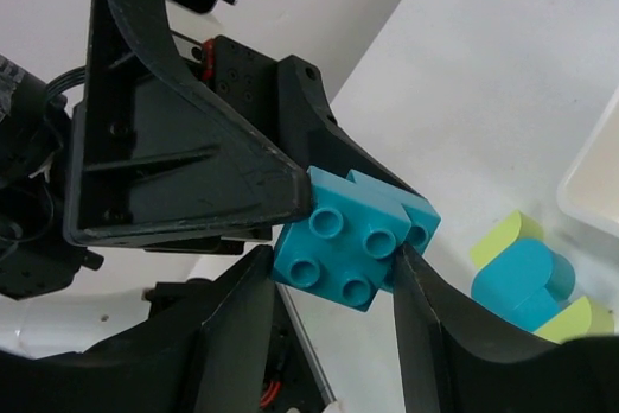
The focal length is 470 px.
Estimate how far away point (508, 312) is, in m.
0.294
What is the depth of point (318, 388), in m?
0.433
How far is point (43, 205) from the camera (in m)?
0.246
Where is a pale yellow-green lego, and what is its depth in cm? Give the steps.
Position in the image: (518, 224)
Opposite edges: (470, 253), (535, 221)
Apparent span = sqrt((535 - 470)^2 + (253 - 221)^2) = 72 px
Real span ≈ 4.9 cm
Depth = focal length * real span / apparent span = 470 * 4.9 / 72 = 32.0 cm
